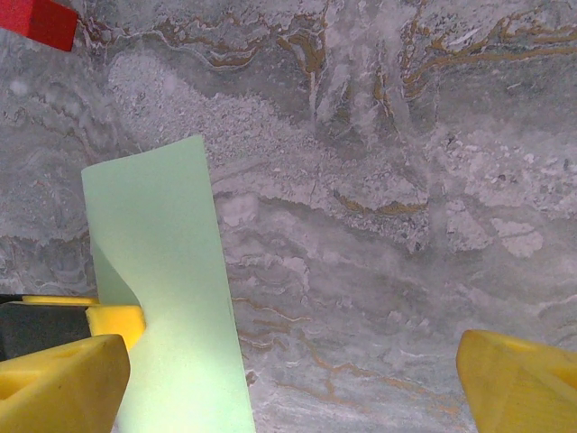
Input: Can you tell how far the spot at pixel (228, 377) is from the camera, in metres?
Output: 0.192 metres
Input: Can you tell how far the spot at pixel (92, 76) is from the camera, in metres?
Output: 0.254 metres
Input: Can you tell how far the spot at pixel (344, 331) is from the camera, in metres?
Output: 0.157 metres
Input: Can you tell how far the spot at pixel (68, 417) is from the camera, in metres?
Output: 0.071 metres
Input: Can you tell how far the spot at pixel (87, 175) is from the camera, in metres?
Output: 0.259 metres
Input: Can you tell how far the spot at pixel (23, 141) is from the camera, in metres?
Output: 0.310 metres
